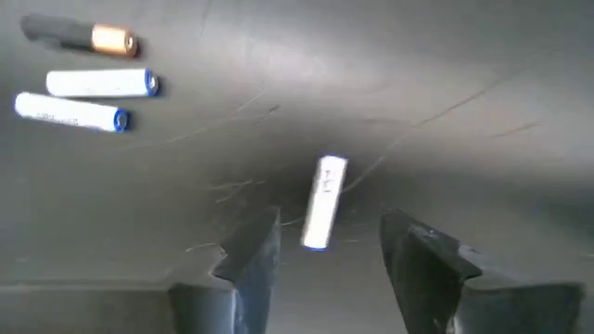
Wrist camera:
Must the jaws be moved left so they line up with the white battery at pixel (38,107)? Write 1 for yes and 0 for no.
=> 1
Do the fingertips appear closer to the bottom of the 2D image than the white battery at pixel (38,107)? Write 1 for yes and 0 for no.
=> 1.
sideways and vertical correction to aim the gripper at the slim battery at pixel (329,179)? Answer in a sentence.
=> Getting the TCP in line with the slim battery at pixel (329,179) takes 0.2 cm right and 0.5 cm up.
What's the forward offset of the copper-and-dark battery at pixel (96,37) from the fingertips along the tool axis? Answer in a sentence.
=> The copper-and-dark battery at pixel (96,37) lies ahead of the gripper tips, along the gripper axis, by 3.8 cm.
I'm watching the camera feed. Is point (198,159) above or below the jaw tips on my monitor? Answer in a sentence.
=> Point (198,159) appears above the jaw tips in the image.
